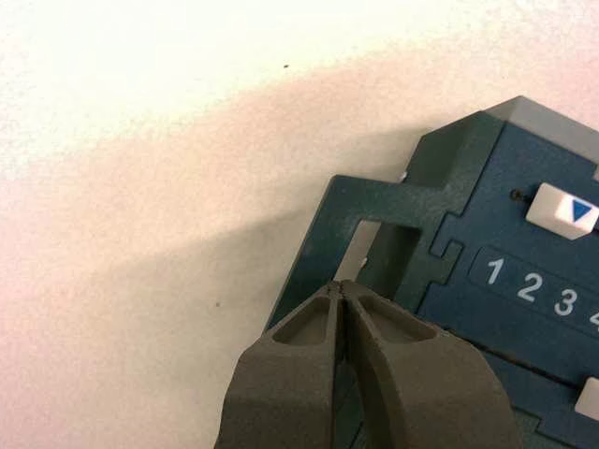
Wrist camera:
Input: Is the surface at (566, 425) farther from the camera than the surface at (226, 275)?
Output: no
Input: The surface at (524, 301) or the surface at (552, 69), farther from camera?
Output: the surface at (552, 69)
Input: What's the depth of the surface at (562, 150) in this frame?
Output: 0.136 metres
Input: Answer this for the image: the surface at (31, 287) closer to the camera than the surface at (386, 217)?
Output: no
